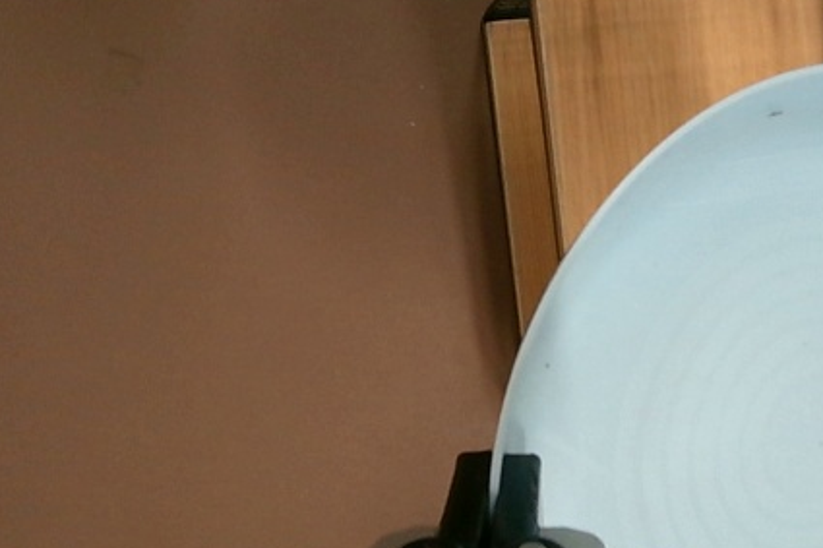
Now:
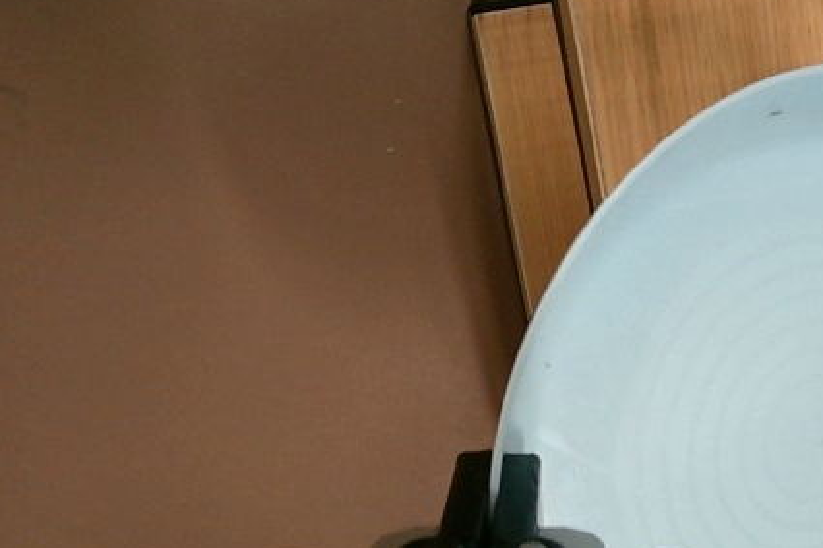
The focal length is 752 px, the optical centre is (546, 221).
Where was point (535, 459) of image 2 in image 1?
on the gripper
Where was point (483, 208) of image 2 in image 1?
[483, 177]
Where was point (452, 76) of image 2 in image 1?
[466, 70]
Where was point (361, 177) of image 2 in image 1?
[388, 144]
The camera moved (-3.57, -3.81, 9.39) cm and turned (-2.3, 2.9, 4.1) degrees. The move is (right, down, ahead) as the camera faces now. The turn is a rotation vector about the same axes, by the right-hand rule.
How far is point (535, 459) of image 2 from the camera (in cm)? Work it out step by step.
In image 1: it moves with the camera, so can't triangulate
Estimated depth ≈ 15.6 cm
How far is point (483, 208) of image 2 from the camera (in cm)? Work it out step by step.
In image 1: (483, 177)
Lens distortion: small
With the camera's turn undone = (483, 177) rotated by (2.3, -2.9, -4.1) degrees = (440, 152)
Shift in y = 152 - 208 = -56 px
Pixels from centre = 152 - 221 = -69 px
Depth = (focal length · move down - pixels from centre · move ahead) / shift = (752 · (-3.81) - (-69) · 9.39) / (-56) = (-2865.12 - (-647.91)) / (-56) = -2217.21 / (-56) = 39.6 cm
